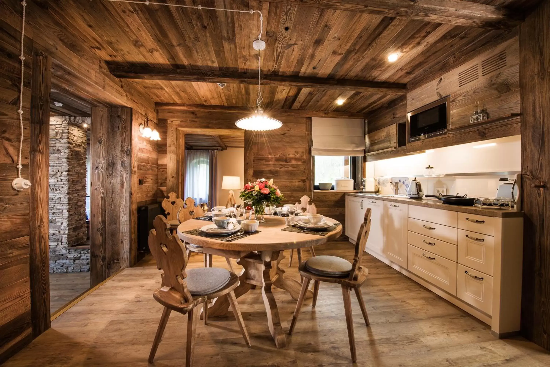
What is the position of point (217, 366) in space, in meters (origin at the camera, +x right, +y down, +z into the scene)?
(-0.35, 1.12, 1.37)

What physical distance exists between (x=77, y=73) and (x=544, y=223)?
4.01 m

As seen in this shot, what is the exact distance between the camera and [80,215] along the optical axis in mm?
4188

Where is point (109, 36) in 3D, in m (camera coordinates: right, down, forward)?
(-1.52, -1.36, 2.07)

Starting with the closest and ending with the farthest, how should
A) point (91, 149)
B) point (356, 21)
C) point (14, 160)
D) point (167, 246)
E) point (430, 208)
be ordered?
point (167, 246), point (14, 160), point (356, 21), point (430, 208), point (91, 149)

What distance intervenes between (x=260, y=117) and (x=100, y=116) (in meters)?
2.17

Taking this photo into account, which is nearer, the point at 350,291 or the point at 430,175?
the point at 350,291

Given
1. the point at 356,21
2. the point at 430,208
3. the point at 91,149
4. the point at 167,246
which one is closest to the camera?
the point at 167,246

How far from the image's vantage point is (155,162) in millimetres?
3857

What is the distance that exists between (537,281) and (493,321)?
1.38 ft

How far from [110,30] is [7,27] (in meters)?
0.72

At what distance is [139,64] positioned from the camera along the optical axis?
2602 millimetres

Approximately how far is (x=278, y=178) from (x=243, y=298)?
2.41m

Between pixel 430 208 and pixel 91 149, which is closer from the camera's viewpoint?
pixel 430 208

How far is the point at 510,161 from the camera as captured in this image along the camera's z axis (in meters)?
2.02

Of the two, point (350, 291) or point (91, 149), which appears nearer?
point (350, 291)

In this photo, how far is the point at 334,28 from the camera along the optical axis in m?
1.97

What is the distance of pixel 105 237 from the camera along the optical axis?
300cm

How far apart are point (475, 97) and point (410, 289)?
203 cm

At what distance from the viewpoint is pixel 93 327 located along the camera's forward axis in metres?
1.73

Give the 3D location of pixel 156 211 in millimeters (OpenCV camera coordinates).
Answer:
(-1873, 442, 3537)

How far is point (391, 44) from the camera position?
2203 mm

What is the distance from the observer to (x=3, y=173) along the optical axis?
55.2 inches
